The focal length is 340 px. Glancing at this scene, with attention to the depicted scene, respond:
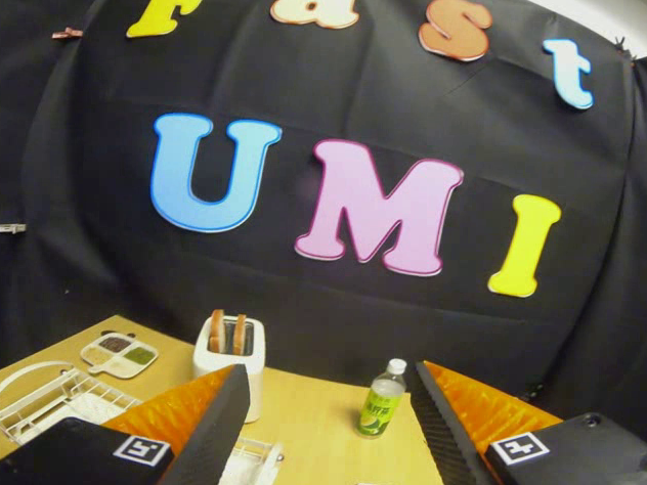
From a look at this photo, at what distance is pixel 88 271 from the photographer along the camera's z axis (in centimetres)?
82.2

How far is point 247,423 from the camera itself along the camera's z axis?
0.535m

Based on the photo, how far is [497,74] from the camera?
0.689 meters

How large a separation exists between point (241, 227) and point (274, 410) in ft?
1.565

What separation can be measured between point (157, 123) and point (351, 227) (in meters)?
0.586

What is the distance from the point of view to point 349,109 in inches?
28.54

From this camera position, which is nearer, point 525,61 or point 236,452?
point 236,452

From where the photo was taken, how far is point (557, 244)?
76.2cm

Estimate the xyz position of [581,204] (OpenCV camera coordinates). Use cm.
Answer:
(72.9, -11.9, 73.8)

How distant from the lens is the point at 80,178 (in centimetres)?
77.2

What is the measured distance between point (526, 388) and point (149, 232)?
1.250 meters

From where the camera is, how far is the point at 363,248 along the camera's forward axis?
778 millimetres

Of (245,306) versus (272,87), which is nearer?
(272,87)

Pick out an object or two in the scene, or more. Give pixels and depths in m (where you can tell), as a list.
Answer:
- white toaster (220,360)
- white wire dish rack (52,398)
- green bottle (382,401): 0.509 m
- wooden table (318,424): 0.568 m

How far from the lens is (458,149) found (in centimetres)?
73.1

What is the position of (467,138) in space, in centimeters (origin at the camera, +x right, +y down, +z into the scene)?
(34.7, -28.8, 72.5)

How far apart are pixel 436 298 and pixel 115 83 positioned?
1119 millimetres

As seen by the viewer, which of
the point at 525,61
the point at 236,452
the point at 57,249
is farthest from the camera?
the point at 57,249
